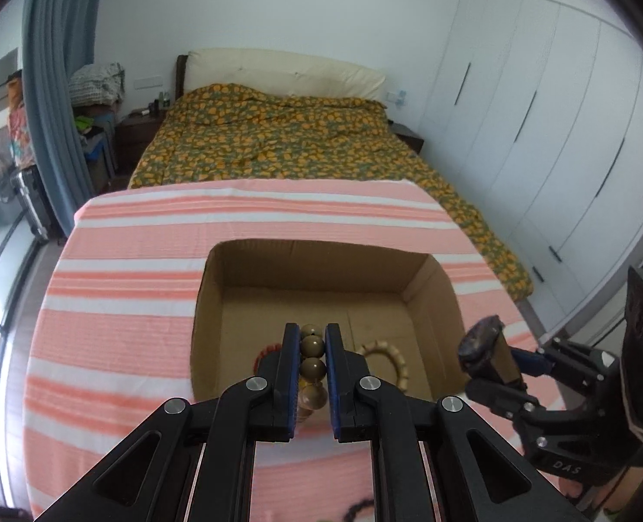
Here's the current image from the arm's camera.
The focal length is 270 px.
Prompt: Give me the depth of the spot at column 137, row 228.
Response: ~0.40 metres

Prompt: Say the depth of the spot at column 514, row 219.
Response: ~1.65 metres

Prompt: With the spot at column 207, row 288 as zero, what's the depth of the spot at column 316, row 309?
Response: ~0.10 metres

Prompt: does the spot at column 448, row 121 sit further than 1.3 metres away from the lens
(yes/no)
Response: yes

